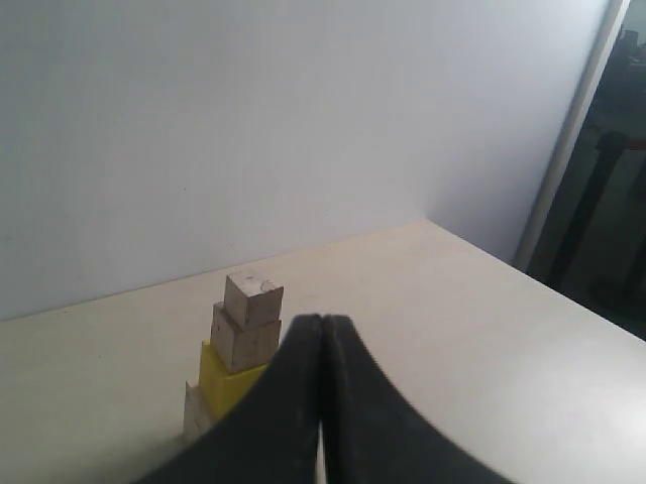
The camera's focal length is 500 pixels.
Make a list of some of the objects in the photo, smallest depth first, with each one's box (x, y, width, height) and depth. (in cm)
1. wooden block: [224, 270, 60, 60]; 44.0 cm
2. wooden block: [211, 302, 70, 71]; 46.2 cm
3. yellow block: [199, 340, 67, 78]; 46.3 cm
4. wooden block: [184, 381, 33, 62]; 51.1 cm

